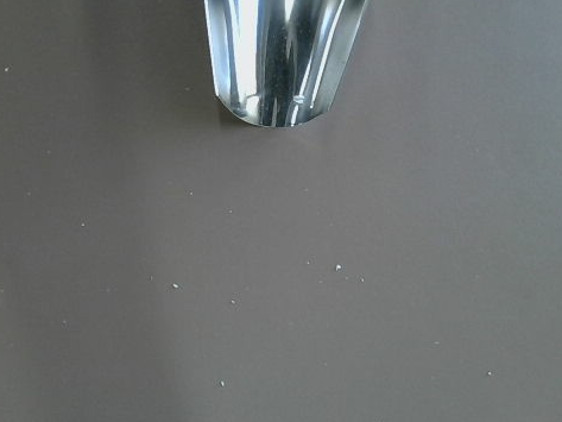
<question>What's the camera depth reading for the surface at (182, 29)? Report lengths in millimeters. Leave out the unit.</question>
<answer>331</answer>
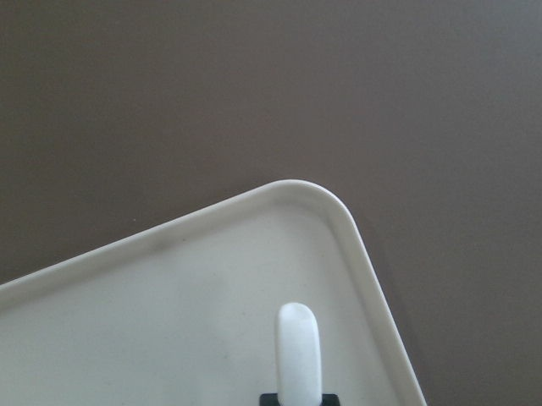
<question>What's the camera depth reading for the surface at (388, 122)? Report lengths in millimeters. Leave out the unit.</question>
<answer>208</answer>
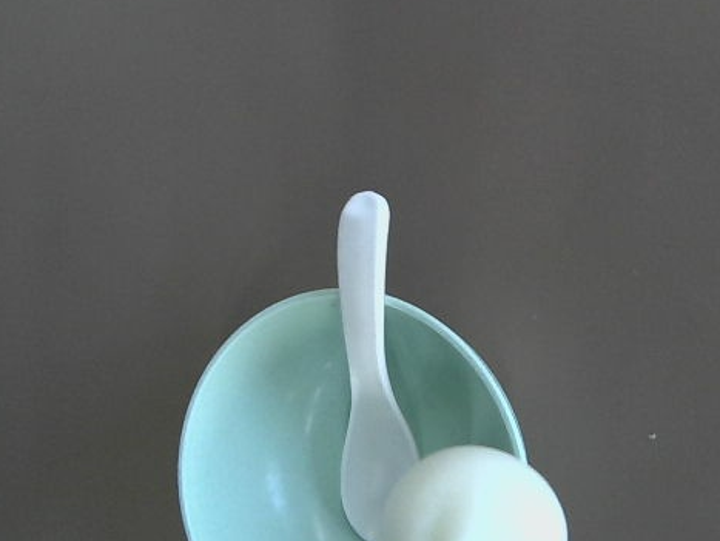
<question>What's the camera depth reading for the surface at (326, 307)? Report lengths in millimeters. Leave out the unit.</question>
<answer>266</answer>
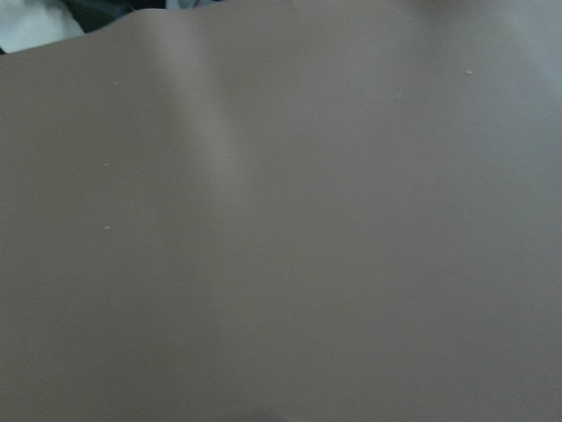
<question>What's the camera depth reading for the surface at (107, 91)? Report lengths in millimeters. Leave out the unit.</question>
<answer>394</answer>
